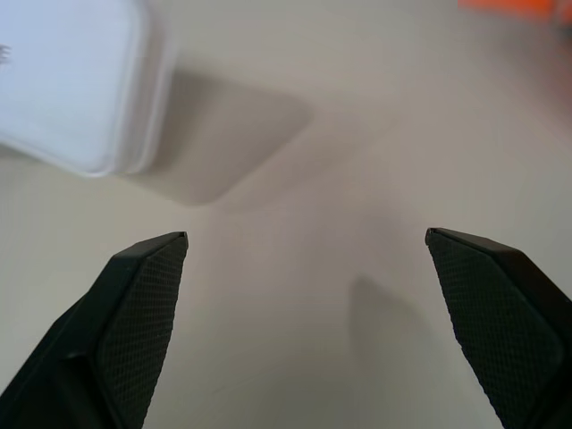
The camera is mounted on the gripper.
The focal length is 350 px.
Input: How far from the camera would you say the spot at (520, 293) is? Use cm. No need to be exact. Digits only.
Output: 6
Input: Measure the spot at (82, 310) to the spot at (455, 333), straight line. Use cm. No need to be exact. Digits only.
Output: 8
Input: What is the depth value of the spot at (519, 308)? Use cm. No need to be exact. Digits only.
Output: 6
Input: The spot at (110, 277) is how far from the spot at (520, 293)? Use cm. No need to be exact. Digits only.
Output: 8
